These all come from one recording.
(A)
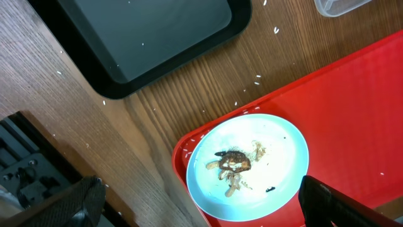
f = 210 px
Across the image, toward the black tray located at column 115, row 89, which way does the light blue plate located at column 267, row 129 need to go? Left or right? left
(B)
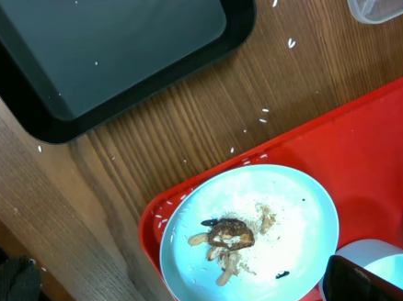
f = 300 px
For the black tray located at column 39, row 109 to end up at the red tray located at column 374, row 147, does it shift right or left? right
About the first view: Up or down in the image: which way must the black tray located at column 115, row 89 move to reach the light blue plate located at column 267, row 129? down
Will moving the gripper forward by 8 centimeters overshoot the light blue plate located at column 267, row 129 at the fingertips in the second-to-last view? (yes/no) no
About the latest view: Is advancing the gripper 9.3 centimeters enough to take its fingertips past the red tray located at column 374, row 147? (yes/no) no
